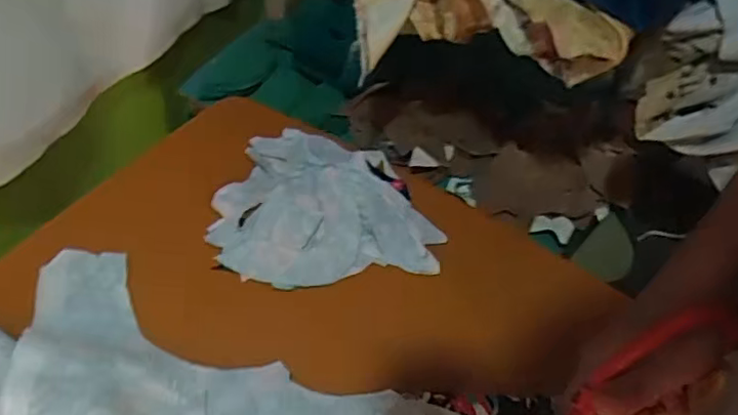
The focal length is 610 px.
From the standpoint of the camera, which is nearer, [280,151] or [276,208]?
[276,208]

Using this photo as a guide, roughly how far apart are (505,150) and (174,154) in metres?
0.395

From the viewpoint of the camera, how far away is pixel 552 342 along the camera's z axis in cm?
51.2

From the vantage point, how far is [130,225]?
50.5cm

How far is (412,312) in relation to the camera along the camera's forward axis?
51.4 centimetres

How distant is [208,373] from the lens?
0.433 meters

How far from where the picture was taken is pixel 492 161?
0.742 meters

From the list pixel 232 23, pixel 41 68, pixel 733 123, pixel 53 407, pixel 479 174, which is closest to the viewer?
pixel 53 407

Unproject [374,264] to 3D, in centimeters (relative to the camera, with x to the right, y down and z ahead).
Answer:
(0.4, 5.0, 52.5)

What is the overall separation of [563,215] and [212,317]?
0.410m

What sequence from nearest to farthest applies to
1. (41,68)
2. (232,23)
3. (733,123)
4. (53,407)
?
(53,407) < (733,123) < (41,68) < (232,23)

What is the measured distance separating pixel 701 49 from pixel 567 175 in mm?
238

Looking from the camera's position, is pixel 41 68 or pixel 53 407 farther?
pixel 41 68

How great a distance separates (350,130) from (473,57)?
16.9cm

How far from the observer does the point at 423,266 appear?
532 millimetres

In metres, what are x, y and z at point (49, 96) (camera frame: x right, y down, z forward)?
(-0.358, -0.124, 0.653)

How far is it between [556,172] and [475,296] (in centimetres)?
25.9

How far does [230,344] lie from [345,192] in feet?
0.550

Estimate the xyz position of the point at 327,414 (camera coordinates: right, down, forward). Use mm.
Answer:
(-30, 145, 423)

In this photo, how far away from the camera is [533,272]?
0.534m

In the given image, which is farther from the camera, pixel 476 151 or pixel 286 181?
pixel 476 151

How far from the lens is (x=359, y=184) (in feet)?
1.829

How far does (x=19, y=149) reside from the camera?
62.3 centimetres
